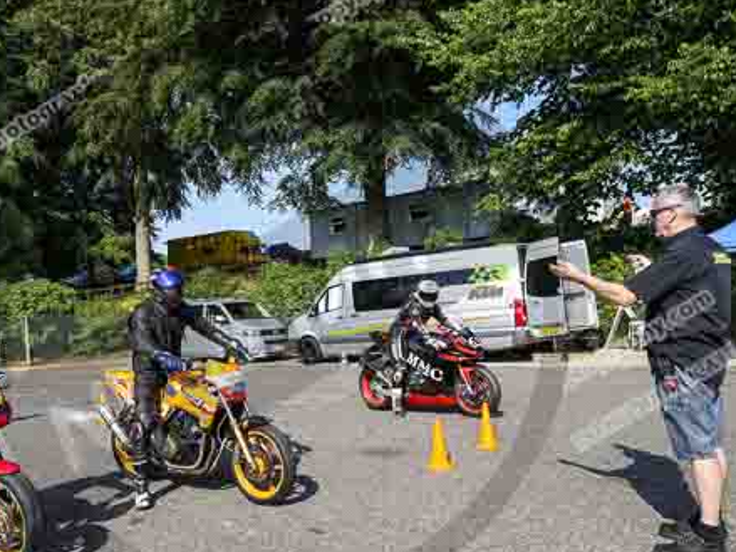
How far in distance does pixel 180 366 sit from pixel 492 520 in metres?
2.53

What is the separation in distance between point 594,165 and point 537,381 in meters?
9.67

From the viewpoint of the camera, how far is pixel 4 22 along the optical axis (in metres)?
34.9

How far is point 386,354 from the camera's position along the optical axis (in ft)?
36.3

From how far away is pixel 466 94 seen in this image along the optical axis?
23968 millimetres

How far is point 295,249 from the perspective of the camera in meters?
49.4

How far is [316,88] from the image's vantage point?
2781 centimetres

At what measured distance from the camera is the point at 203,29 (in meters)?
28.1

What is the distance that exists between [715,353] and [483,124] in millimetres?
24283

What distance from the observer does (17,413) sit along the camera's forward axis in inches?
485

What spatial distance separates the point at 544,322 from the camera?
18.0 metres

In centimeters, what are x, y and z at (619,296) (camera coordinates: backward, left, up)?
(-470, -132, -11)

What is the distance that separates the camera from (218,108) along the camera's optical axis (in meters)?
27.9

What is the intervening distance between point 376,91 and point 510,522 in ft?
73.3

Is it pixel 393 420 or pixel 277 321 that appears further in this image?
pixel 277 321

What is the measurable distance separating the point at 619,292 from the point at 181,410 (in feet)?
11.6

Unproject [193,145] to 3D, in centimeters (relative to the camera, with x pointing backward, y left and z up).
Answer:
(-2857, 592, 443)

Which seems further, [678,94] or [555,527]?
[678,94]

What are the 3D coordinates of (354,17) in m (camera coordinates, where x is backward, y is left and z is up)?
(-25.44, 0.44, 7.57)

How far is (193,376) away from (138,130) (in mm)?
27172

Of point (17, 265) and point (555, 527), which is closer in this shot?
point (555, 527)

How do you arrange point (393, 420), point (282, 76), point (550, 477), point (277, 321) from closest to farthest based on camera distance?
point (550, 477) < point (393, 420) < point (277, 321) < point (282, 76)

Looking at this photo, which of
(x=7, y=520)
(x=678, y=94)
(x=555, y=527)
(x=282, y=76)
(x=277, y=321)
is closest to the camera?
(x=7, y=520)
